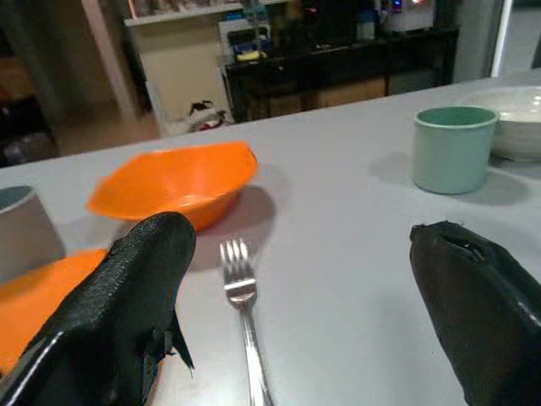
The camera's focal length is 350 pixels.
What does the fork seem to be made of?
It seems to be made of shiny metal.
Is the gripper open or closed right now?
It's open
Work out whether the point at <500, 288> or the point at <275, 286> is the more distant one.
point at <275, 286>
As seen in the photo, which lies farther from the camera: the point at <420, 238> or the point at <129, 281>?
point at <420, 238>
Give me the depth of the point at <468, 344>. In cm, please.
7.4
Checking: how far is the fork near <241, 296> from my camera right now (cm)?
28.4
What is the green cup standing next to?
A white bowl
